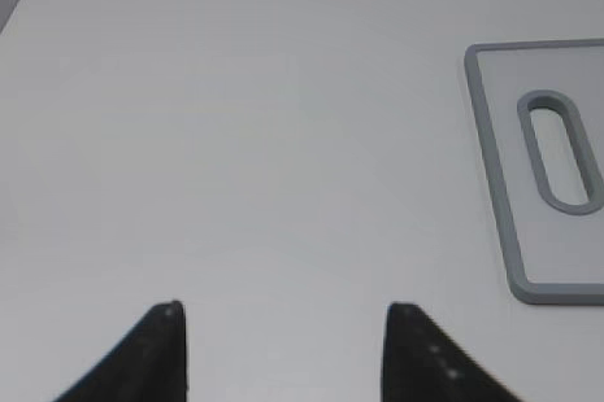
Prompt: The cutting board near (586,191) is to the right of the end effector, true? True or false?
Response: True

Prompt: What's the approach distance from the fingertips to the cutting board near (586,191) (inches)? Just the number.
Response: 10.7

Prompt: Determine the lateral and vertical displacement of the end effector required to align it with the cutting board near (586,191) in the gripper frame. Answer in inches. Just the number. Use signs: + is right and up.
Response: 7.6, -2.9

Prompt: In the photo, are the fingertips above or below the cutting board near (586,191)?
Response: Below

